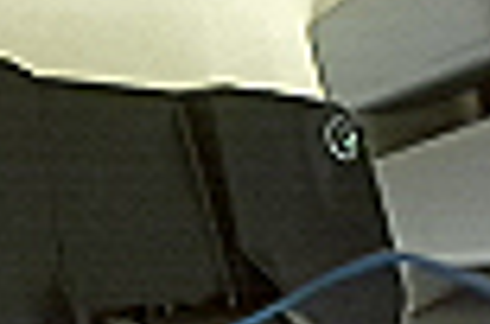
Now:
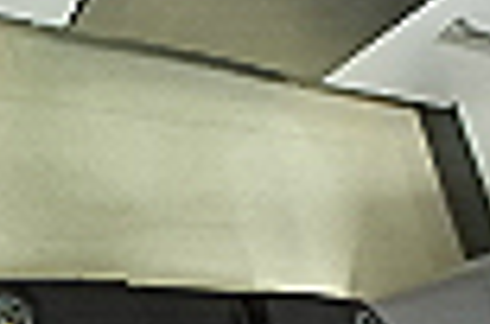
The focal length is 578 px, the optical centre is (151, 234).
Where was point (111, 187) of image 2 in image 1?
out of view
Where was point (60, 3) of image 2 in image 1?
out of view
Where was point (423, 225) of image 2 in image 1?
hidden
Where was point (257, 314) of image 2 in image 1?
[200, 115]
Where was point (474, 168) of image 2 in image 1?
out of view
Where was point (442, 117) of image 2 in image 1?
out of view
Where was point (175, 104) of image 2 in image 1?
out of view
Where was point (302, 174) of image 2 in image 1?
out of view
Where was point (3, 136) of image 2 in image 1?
out of view
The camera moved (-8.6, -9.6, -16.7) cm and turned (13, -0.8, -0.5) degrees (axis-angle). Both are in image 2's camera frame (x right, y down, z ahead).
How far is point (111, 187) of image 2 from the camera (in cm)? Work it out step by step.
In image 1: out of view, so can't triangulate
Estimated depth ≈ 107.6 cm
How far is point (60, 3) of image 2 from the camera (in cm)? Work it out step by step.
In image 1: out of view, so can't triangulate
Estimated depth ≈ 95.8 cm
